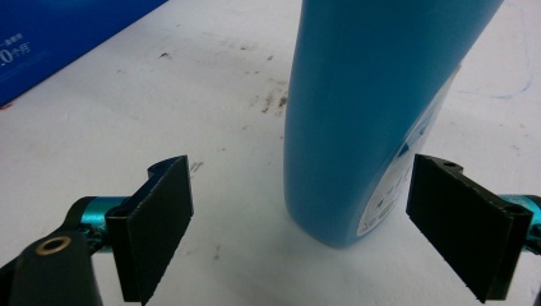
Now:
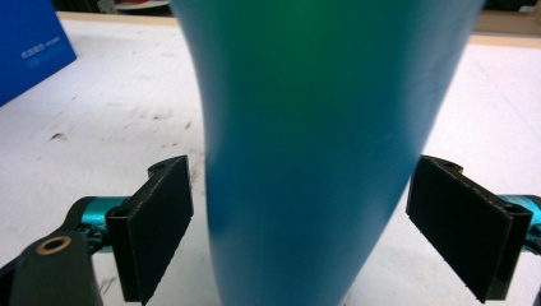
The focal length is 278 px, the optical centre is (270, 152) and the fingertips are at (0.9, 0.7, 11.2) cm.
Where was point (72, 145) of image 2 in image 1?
[175, 63]
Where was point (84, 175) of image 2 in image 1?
[184, 86]
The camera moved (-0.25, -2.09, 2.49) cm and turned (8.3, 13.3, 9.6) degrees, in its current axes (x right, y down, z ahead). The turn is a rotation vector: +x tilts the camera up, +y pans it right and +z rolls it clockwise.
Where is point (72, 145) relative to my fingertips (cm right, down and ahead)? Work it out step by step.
In image 1: (175, 63)
Lens distortion: small
Without the rotation = (175, 63) rotated by (-8.3, -13.3, -9.6) degrees = (88, 122)
Disparity in y = 122 - 145 = -23 px
Pixels from centre = 122 - 152 = -30 px
Depth = (focal length * move down - pixels from centre * move ahead) / disparity = (278 * (-2.09) - (-30) * 2.49) / (-23) = (-581.02 - (-74.7)) / (-23) = -506.32 / (-23) = 22.0 cm
Right of the camera = (x - centre x) * depth / focal length = (72 - 270) * 22.0 / 278 = -15.7 cm
Down from the camera = (y - centre y) * depth / focal length = (145 - 152) * 22.0 / 278 = -0.6 cm
Offset = (right, down, depth) - fingertips = (-15.7, -0.6, 22.0) - (0.9, 0.7, 11.2) = (-16.6, -1.3, 10.8) cm
Is that point where the fingertips would close? no
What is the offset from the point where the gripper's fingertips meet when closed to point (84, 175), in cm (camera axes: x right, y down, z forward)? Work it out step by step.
In image 1: (184, 86)
Lens distortion: small
Without the rotation = (184, 86) rotated by (-8.3, -13.3, -9.6) degrees = (102, 145)
Disparity in y = 145 - 175 = -30 px
Pixels from centre = 145 - 152 = -7 px
Depth = (focal length * move down - pixels from centre * move ahead) / disparity = (278 * (-2.09) - (-7) * 2.49) / (-30) = (-581.02 - (-17.43)) / (-30) = -563.59 / (-30) = 18.8 cm
Right of the camera = (x - centre x) * depth / focal length = (84 - 270) * 18.8 / 278 = -12.6 cm
Down from the camera = (y - centre y) * depth / focal length = (175 - 152) * 18.8 / 278 = 1.6 cm
Offset = (right, down, depth) - fingertips = (-12.6, 1.6, 18.8) - (0.9, 0.7, 11.2) = (-13.5, 0.9, 7.6) cm
Is that point where the fingertips would close? no
